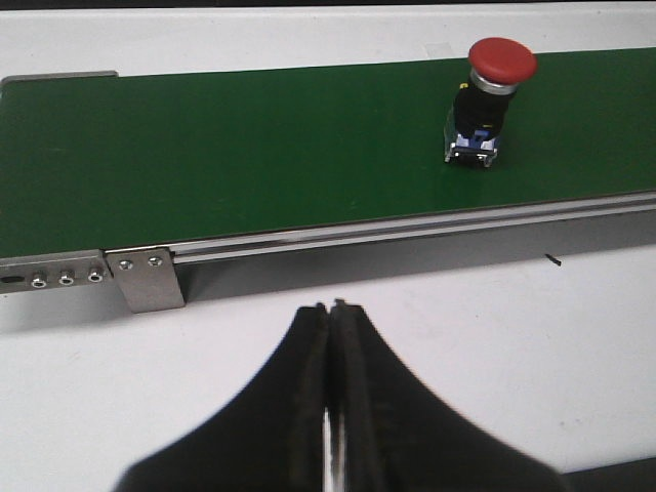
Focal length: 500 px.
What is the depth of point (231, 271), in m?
0.36
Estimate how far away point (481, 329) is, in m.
0.34
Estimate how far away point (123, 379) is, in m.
0.30
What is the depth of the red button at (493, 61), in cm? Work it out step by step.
Physical size ≈ 3.7 cm
Edge pixels: (469, 61), (536, 61)
Size in pixels = 536 - 469 = 67 px
Depth = focal length × physical size / size in pixels = 500 × 3.7 / 67 = 27.6 cm
